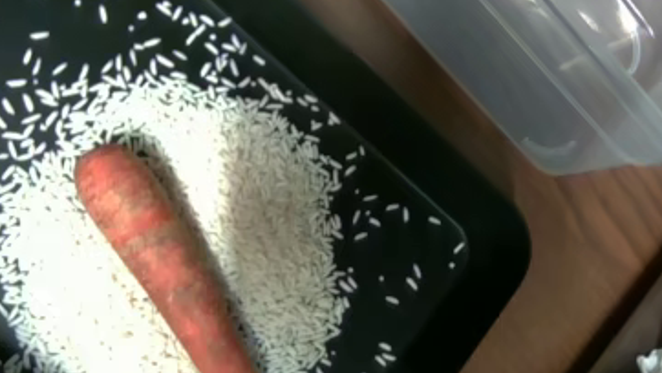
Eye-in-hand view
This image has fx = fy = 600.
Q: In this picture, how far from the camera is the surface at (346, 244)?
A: ~26.7 cm
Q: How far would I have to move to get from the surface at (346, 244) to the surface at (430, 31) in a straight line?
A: ~10.6 cm
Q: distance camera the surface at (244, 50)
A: ~26.8 cm
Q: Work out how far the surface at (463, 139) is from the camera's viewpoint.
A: ~29.1 cm
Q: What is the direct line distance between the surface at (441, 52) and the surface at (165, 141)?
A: ~13.2 cm
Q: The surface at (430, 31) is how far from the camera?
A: ~27.9 cm
